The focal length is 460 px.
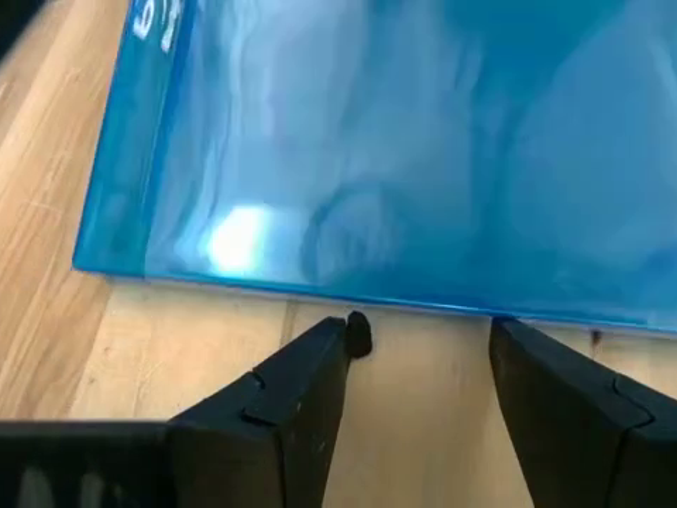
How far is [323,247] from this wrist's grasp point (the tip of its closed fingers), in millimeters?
36

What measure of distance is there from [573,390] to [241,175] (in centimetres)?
10.1

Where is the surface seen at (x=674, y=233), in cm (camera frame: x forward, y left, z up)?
(11.1, -8.8, 0.5)

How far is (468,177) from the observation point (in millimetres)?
122

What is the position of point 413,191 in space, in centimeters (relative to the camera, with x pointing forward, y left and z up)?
(12.4, -2.1, 1.7)

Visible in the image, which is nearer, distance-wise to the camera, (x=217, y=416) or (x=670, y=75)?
(x=217, y=416)

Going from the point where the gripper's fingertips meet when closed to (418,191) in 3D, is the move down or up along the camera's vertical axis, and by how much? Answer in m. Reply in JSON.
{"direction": "up", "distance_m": 0.037}

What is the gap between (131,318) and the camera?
5.11 inches

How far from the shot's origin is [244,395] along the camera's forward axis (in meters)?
0.07

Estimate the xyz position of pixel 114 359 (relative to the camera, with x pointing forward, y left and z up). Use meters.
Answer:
(0.126, 0.059, -0.028)

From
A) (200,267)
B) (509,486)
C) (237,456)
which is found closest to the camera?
(237,456)

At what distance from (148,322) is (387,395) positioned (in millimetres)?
68

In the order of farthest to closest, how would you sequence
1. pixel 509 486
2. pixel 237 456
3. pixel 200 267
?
pixel 200 267
pixel 509 486
pixel 237 456

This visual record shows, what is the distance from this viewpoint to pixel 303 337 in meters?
0.09

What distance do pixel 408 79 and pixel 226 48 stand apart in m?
0.06

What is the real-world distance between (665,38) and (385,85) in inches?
3.20

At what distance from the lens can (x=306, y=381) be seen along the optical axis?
7.2 centimetres

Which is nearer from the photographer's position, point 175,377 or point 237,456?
point 237,456

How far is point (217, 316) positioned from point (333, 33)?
89mm

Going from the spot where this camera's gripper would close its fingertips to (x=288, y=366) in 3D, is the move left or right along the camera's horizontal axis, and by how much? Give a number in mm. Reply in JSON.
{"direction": "left", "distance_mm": 29}

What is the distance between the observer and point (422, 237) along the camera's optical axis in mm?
120

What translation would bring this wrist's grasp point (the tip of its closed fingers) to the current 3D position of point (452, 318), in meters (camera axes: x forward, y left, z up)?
(0.012, -0.010, 0.003)

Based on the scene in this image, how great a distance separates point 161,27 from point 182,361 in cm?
10.0

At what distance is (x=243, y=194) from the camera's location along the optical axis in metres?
0.13

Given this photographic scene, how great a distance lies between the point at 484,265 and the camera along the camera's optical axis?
11.6cm

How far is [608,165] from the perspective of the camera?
11.7 centimetres

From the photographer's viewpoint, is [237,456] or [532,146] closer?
[237,456]
